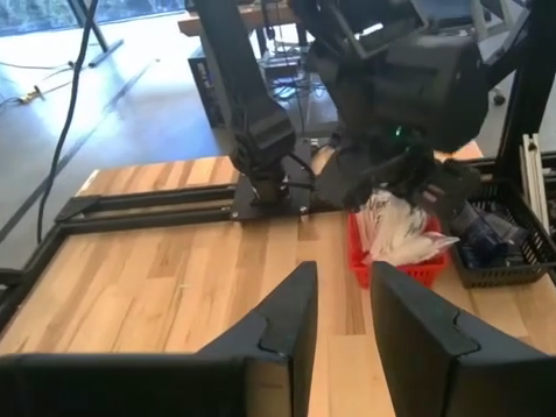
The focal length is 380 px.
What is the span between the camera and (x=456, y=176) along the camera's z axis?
330 millimetres

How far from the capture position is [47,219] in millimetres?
2240

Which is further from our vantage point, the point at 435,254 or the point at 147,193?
the point at 147,193

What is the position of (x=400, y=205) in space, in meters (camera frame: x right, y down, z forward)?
(0.143, -0.003, 0.430)

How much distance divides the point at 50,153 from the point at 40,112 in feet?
2.881

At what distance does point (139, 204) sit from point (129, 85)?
3319mm

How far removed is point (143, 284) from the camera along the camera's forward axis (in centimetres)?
56.5

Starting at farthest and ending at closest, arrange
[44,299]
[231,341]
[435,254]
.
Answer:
1. [44,299]
2. [435,254]
3. [231,341]

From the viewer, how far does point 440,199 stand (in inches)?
12.96

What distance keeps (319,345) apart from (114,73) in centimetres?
412.7

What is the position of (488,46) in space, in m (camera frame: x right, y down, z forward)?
(1.258, -0.972, 2.133)

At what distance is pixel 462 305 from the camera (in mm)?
431

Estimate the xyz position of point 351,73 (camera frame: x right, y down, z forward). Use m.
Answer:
(0.057, -0.103, 0.286)

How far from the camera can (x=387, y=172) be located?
0.342 meters

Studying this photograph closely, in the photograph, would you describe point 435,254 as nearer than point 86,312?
Yes

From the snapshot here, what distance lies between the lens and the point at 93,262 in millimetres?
622

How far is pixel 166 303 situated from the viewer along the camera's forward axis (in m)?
0.531

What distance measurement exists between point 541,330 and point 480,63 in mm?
315

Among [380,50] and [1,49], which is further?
[1,49]

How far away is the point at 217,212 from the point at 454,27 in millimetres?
2039

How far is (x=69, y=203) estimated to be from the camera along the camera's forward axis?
72.5cm

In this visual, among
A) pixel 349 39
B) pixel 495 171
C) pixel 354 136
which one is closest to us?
pixel 349 39
